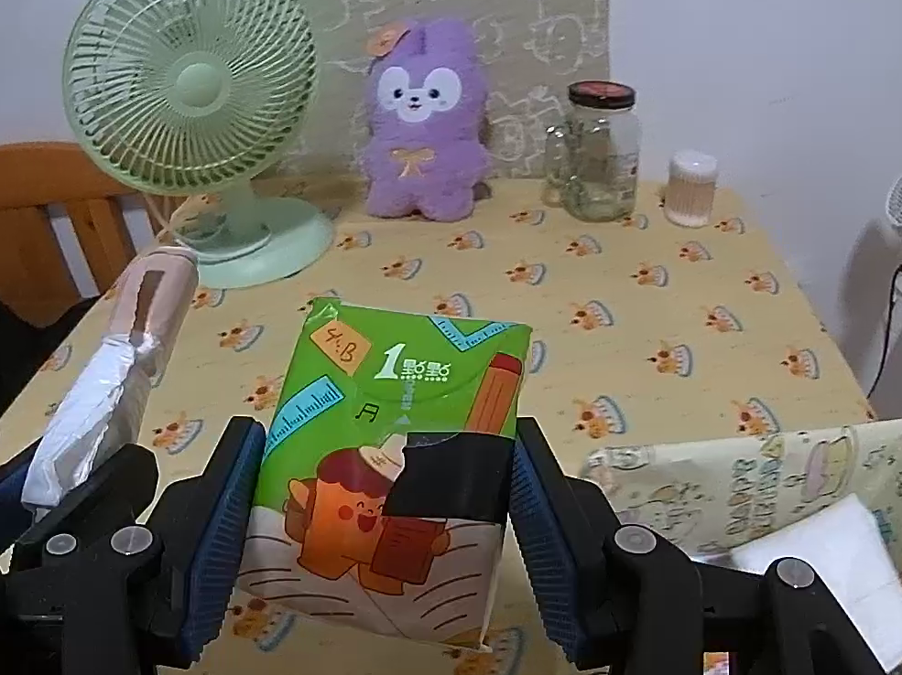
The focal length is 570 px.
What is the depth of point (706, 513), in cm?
21.5
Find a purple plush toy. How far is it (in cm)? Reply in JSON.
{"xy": [424, 126], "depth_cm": 56.8}
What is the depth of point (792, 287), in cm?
43.5
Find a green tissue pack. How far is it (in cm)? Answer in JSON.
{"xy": [396, 446], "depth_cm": 10.8}
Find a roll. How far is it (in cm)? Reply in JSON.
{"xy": [113, 382], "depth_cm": 13.6}
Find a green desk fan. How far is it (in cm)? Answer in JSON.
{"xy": [195, 117], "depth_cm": 40.7}
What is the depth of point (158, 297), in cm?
15.9
